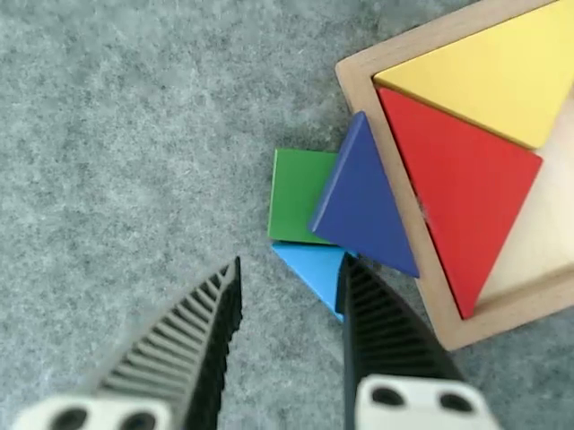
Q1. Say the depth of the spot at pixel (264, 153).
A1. 16.7 cm

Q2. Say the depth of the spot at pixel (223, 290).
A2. 11.0 cm

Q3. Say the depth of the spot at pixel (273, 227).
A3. 15.1 cm

